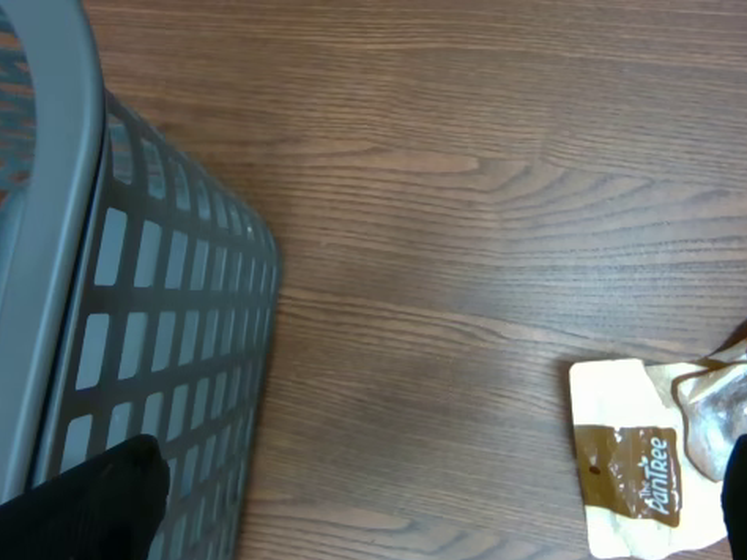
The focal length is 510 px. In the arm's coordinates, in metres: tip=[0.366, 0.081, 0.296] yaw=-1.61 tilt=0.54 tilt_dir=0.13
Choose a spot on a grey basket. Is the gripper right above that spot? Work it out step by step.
Grey basket: at (55, 316)
Where the gripper would land: (455, 359)
Error right in the picture ~ -0.101 m
Error up in the picture ~ 0.027 m
Picture right, in the arm's axes = (cos(yaw), sin(yaw)) = (cos(-1.61), sin(-1.61)) = (-0.039, -0.999)
Picture up, in the arm's axes = (-sin(yaw), cos(yaw)) = (0.999, -0.039)
Move = error right * picture right + error up * picture up = -0.101 * (-0.039, -0.999) + 0.027 * (0.999, -0.039) = (0.031, 0.100) m
New position = tip + move = (0.366, 0.081) + (0.031, 0.100) = (0.397, 0.181) m
Distance to move = sqrt(0.031**2 + 0.100**2) = 0.105 m
Lined up (within 0.02 m)? 0.105 >= 0.02, so no
